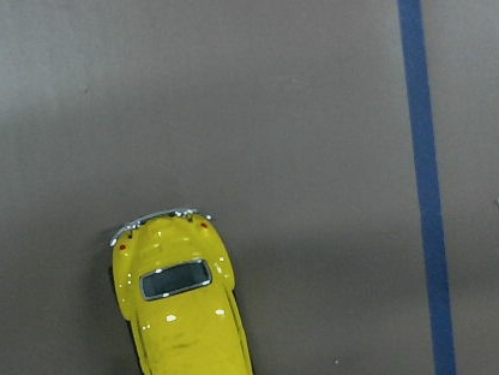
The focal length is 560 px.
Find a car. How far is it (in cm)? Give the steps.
Pixel: (190, 341)
Edges: (138, 356), (244, 329)
Apparent size = sqrt((244 - 138)^2 + (356 - 329)^2) = 109 px
True size ≈ 4.1 cm
Depth = focal length * true size / apparent size = 560 * 4.1 / 109 = 21.1 cm
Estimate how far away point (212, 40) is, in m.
0.217
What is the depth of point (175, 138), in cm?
22.1
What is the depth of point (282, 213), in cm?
22.7
